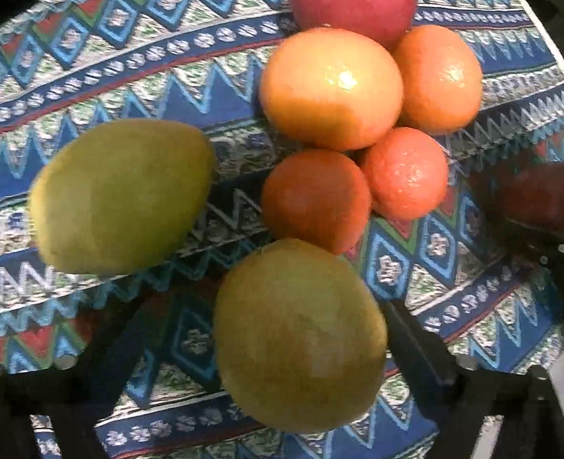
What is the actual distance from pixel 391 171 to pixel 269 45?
11.0cm

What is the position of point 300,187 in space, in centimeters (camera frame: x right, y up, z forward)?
(0.7, 1.6, 11.2)

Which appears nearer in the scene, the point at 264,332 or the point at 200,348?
the point at 264,332

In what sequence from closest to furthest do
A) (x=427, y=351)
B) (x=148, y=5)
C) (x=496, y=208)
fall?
(x=427, y=351), (x=148, y=5), (x=496, y=208)

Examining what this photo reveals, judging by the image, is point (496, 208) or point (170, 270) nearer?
point (170, 270)

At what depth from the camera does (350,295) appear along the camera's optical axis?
0.296ft

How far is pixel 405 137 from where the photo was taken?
0.400 ft

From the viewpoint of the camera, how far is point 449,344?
0.142 meters

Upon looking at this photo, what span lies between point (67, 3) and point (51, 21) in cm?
1.8

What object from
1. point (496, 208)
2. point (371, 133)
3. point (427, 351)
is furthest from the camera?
point (496, 208)

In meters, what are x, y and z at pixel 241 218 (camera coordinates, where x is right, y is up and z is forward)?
(-0.020, 0.006, 0.145)

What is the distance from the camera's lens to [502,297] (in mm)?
151

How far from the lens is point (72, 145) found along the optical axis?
0.277 ft

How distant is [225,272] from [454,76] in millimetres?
152

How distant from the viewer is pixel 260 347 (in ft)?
0.260

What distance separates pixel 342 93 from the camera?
10.2 cm

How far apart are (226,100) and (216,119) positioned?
0.013 meters

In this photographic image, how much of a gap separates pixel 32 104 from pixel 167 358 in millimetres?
173

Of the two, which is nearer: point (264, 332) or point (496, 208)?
point (264, 332)

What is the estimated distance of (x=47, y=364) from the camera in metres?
0.106

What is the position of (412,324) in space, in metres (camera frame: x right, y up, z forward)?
(0.045, -0.032, 0.090)

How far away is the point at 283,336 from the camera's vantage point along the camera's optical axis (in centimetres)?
7.9
